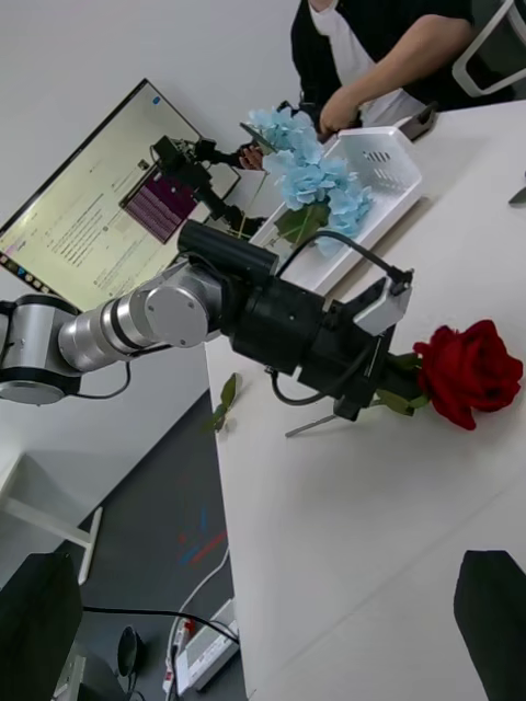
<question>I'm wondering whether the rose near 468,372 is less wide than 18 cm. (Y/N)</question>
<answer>Y.</answer>
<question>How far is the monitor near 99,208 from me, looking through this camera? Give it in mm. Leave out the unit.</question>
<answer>1981</answer>
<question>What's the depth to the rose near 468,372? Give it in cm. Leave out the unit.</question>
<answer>35.7</answer>
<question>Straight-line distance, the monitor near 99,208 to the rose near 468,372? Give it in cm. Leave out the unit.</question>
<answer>198.1</answer>
